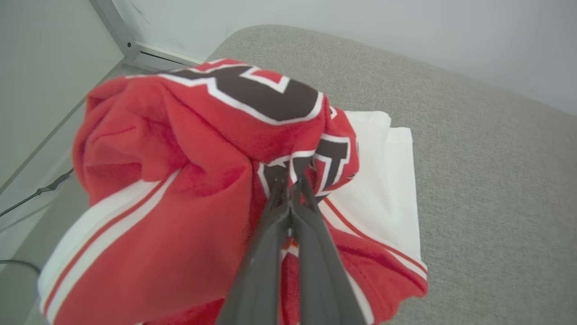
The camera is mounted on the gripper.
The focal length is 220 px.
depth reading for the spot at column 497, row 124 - 18.9 centimetres
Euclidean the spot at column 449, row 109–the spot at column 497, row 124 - 4.4 centimetres
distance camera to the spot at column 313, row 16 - 41.0 centimetres
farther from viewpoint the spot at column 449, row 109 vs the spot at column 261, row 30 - the spot at column 261, row 30
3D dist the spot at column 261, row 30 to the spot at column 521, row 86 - 47.2 centimetres
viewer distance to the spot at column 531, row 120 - 19.5 centimetres
